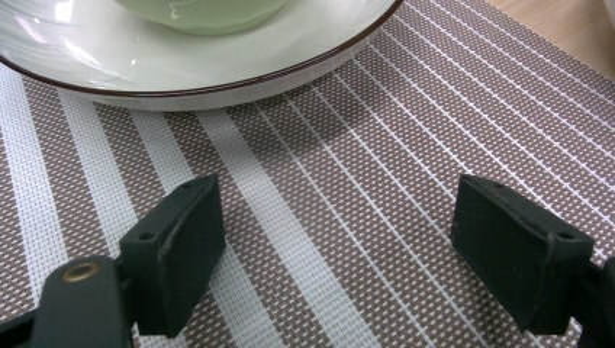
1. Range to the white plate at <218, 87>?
It's 9 cm away.
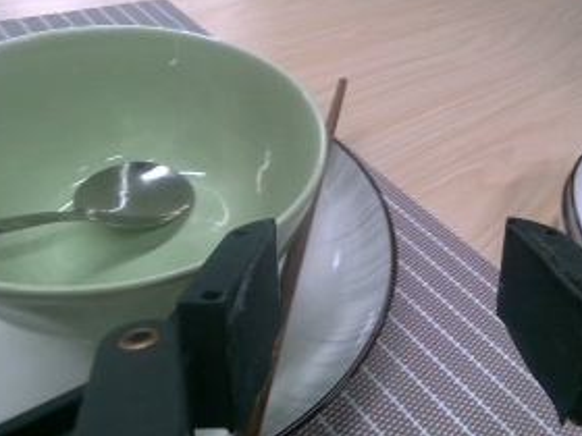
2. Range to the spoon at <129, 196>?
It's 18 cm away.
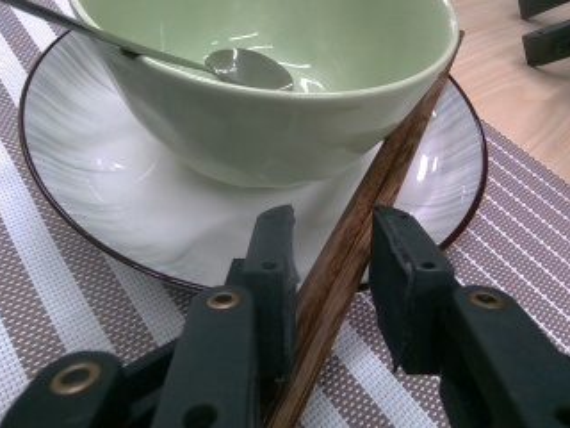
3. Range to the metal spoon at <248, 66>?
It's 18 cm away.
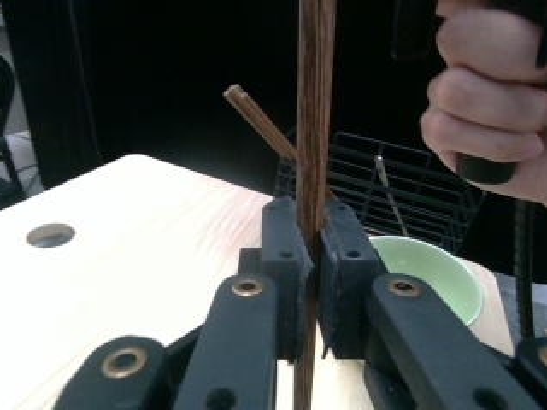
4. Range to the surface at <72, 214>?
It's 47 cm away.
